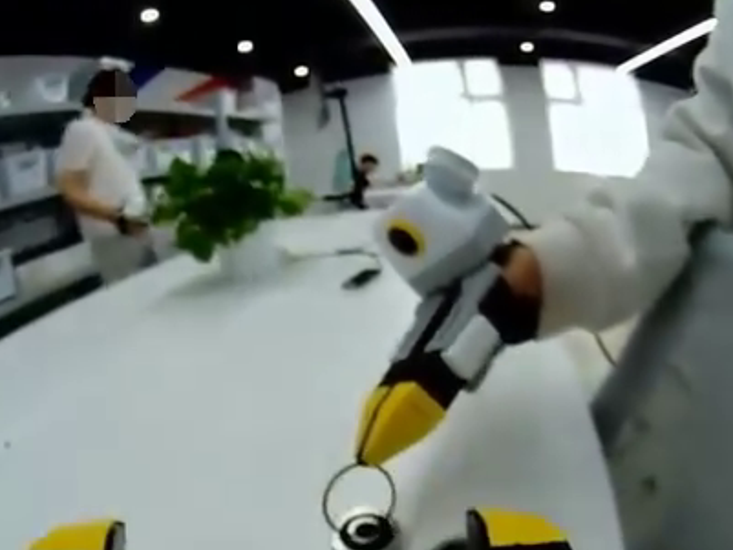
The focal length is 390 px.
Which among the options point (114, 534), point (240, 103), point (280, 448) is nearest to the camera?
point (114, 534)

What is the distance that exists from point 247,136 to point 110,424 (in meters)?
4.065

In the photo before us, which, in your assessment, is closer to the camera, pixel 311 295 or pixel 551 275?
pixel 551 275

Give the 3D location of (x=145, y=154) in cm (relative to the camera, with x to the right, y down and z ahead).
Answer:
(-153.4, -94.7, 240.2)

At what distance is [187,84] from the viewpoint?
334.8cm

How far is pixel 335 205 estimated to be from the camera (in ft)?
7.249

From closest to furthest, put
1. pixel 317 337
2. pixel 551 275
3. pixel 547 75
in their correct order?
pixel 551 275 < pixel 317 337 < pixel 547 75

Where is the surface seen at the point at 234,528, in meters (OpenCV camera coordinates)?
(-0.082, 0.166, 0.205)

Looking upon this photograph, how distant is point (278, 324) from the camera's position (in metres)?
0.563

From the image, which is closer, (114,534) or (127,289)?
(114,534)

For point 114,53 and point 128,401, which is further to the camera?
point 114,53

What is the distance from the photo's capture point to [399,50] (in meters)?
4.252

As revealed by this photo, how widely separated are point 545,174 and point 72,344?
5.165 m

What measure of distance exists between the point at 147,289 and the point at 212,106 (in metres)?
2.934

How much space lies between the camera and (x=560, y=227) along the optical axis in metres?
0.247

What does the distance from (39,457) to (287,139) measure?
488.2 centimetres

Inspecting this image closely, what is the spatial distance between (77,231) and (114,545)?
293.1cm

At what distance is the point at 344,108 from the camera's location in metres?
2.183

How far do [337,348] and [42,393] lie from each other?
1.402 feet

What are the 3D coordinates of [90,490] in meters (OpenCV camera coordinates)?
(-0.224, 0.174, 0.223)

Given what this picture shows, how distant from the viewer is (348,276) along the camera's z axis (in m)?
0.788

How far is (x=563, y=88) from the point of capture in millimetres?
4254

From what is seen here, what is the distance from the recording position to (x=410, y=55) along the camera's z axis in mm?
4611
